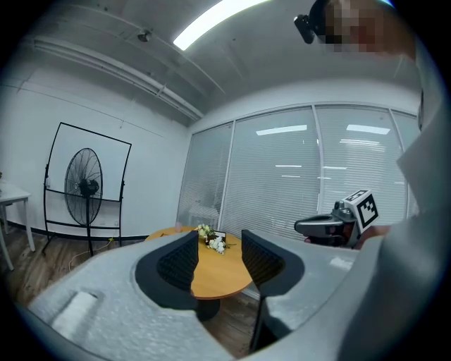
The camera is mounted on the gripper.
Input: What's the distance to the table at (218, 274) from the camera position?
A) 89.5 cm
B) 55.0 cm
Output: B
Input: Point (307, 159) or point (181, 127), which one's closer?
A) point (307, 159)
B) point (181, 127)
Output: A
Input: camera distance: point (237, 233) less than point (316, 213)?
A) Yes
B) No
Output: B
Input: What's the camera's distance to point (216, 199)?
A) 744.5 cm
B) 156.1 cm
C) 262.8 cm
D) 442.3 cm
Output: B
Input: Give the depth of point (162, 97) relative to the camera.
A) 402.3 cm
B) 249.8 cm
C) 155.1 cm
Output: C
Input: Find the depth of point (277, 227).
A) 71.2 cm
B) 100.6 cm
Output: B
